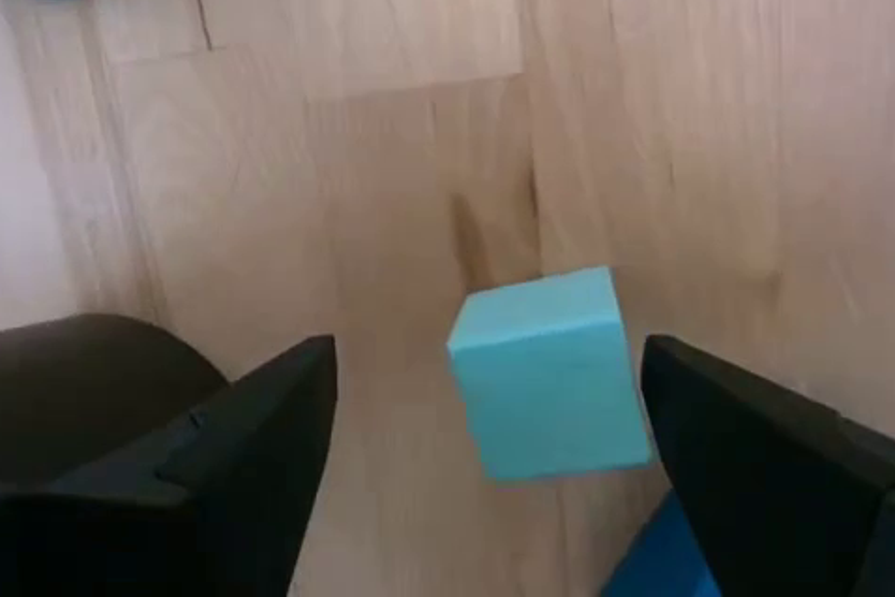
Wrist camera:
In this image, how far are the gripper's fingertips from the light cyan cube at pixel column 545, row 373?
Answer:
1.1 cm
